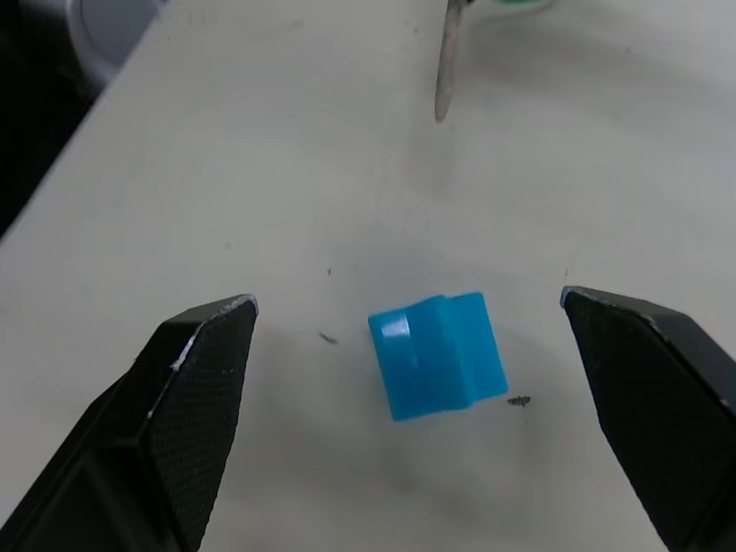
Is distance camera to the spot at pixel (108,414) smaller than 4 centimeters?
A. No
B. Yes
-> A.
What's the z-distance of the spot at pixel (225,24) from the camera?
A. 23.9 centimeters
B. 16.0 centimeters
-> B.
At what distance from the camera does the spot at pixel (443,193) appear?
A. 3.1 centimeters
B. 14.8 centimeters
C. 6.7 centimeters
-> B.
